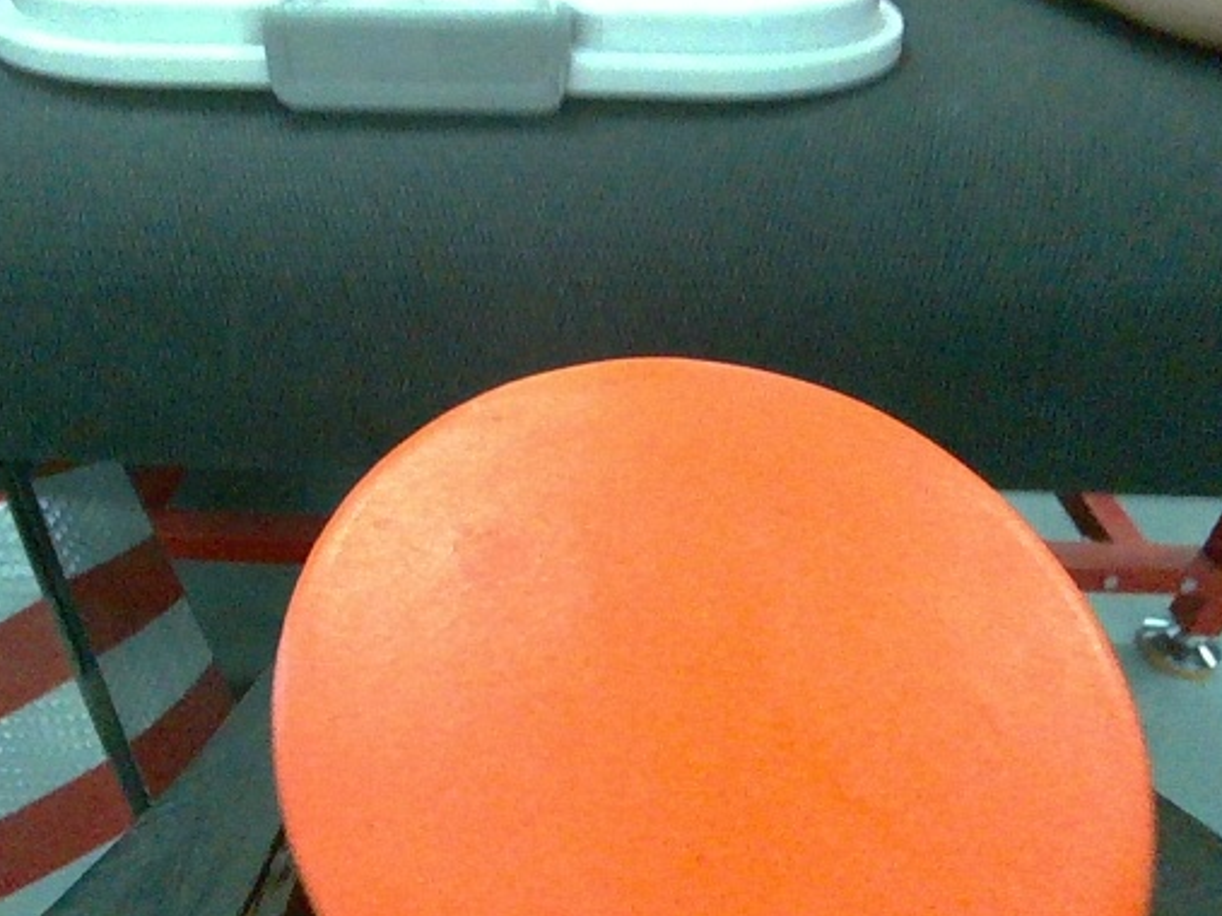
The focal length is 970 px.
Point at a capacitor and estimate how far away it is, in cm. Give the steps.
Location: (709, 659)
Opposite edges: (280, 638), (1105, 638)
Apparent size = 1105 - 280 = 825 px
Physical size: about 5.5 cm
Depth = focal length * physical size / apparent size = 970 * 5.5 / 825 = 6.5 cm
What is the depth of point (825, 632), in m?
0.061
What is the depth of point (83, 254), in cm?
19.2
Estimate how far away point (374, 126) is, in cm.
21.7
